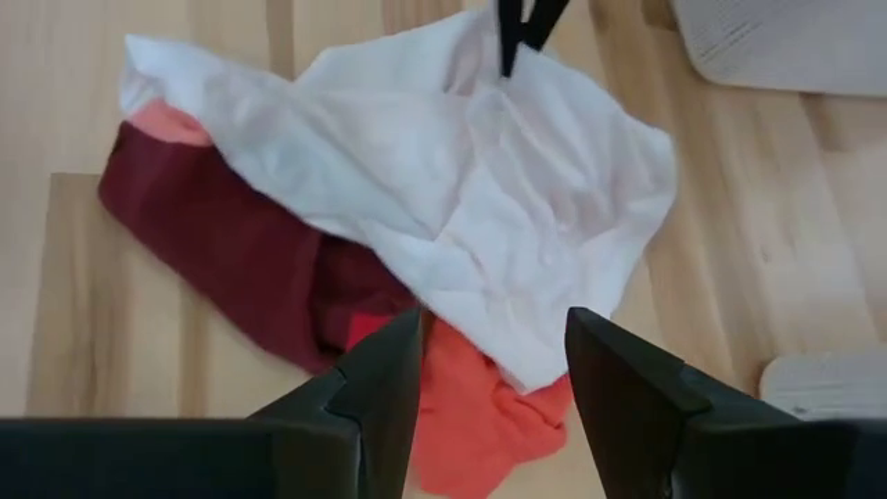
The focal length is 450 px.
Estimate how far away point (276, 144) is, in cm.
16.8
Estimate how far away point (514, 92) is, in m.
0.204
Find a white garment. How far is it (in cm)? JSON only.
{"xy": [496, 179], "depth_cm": 19.9}
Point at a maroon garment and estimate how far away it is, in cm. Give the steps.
Pixel: (284, 276)
Edge pixels: (109, 162), (350, 321)
Apparent size = √((350 - 109)² + (321 - 162)²) = 289 px
Actual size ≈ 10.8 cm
Distance = focal length × actual size / apparent size = 450 × 10.8 / 289 = 16.8 cm
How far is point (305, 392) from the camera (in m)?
0.066
